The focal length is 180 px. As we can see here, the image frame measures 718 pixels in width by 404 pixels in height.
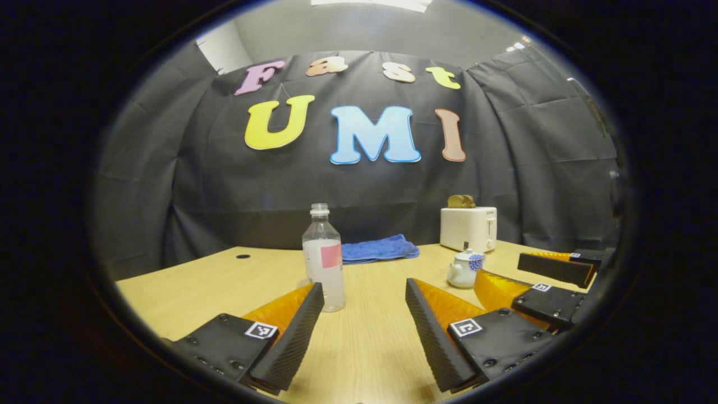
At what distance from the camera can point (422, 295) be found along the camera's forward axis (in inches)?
4.18

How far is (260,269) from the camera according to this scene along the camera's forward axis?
44.8cm

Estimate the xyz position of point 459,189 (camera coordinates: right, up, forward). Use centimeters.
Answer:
(45.7, 7.6, 72.7)

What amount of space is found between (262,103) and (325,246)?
0.896 m

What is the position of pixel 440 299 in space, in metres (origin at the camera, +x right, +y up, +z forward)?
(0.055, -0.074, 0.097)

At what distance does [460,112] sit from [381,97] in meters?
0.445

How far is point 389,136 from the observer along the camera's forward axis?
701 millimetres

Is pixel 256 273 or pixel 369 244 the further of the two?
pixel 369 244

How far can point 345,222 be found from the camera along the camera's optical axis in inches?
27.17

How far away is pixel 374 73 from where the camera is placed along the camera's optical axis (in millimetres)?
729

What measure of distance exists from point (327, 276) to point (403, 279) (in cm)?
21.2

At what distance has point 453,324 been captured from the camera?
0.063m

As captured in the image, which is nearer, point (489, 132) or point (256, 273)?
point (256, 273)

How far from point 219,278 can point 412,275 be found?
517 millimetres

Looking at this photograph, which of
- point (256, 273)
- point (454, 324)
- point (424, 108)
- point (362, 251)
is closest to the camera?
point (454, 324)

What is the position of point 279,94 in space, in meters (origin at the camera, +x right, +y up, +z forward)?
(-0.415, 0.642, 0.690)

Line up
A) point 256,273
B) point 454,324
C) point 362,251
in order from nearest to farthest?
point 454,324
point 256,273
point 362,251

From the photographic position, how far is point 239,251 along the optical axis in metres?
0.634

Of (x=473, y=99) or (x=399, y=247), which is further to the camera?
(x=473, y=99)

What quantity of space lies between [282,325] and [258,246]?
747mm

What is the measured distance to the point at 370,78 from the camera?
724 mm

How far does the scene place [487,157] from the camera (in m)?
0.722

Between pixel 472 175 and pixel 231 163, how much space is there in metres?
1.140
